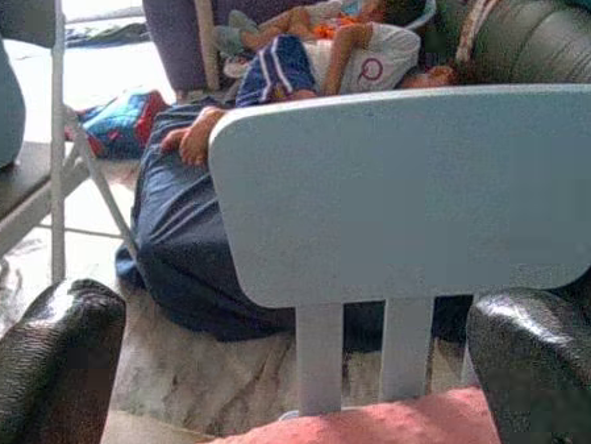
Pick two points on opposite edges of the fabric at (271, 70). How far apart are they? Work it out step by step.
Actual size ≈ 13.7 cm
Edge pixels: (243, 80), (307, 59)
Size in the image = √((307 − 243)² + (80 − 59)²) = 67 px
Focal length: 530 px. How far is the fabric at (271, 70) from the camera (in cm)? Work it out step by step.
Depth = focal length × actual size ÷ size in the image = 530 × 13.7 ÷ 67 = 108.4 cm
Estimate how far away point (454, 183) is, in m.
0.42
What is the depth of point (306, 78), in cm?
105.1
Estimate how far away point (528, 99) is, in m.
0.39
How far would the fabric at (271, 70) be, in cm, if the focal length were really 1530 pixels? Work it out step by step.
Depth = focal length × actual size ÷ size in the image = 1530 × 13.7 ÷ 67 = 312.9 cm
